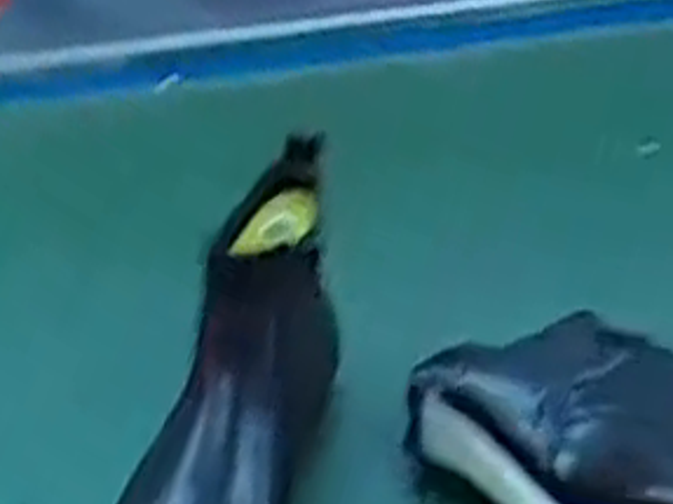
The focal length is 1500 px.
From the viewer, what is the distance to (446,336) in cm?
188.2

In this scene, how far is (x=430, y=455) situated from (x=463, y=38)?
1.760 feet

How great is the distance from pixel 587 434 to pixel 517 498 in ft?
0.150

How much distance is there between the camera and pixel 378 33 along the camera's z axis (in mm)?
1188

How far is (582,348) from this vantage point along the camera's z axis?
0.767 m

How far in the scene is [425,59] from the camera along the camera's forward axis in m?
1.246

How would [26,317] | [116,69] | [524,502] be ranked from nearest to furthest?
[524,502], [26,317], [116,69]

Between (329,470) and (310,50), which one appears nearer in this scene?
(329,470)

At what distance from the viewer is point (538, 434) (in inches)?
28.30

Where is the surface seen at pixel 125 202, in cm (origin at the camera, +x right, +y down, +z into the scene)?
(-15.8, -3.7, 111.8)

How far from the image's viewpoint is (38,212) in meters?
1.082

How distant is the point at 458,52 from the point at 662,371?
1.745 feet

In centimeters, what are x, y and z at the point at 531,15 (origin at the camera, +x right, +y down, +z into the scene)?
(15.2, -18.5, 119.2)

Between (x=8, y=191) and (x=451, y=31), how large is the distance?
37.5cm

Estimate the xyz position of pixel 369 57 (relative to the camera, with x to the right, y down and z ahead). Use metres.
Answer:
(0.026, -0.159, 1.232)

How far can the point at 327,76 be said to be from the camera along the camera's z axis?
127.5cm

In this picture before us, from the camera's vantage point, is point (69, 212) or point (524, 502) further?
point (69, 212)

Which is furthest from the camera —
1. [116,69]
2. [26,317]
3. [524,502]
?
[116,69]

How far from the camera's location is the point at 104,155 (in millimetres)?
1088

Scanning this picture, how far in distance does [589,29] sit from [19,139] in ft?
1.567

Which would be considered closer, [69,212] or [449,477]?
[449,477]

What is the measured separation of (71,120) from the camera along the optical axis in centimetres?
109.9

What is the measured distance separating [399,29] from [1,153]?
32.5 cm
